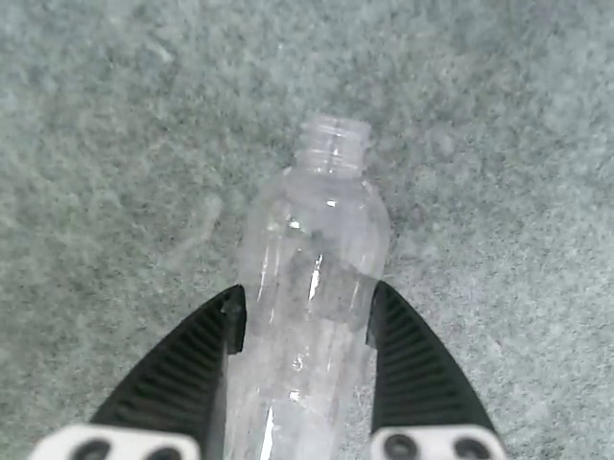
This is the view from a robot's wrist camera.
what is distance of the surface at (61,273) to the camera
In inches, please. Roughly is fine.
5 inches
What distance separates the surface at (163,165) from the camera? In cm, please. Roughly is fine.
13 centimeters
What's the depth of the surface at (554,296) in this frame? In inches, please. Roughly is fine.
7 inches
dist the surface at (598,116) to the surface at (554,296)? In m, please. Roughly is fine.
0.07 meters
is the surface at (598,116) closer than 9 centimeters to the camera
no
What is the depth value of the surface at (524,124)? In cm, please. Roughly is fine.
15 centimeters
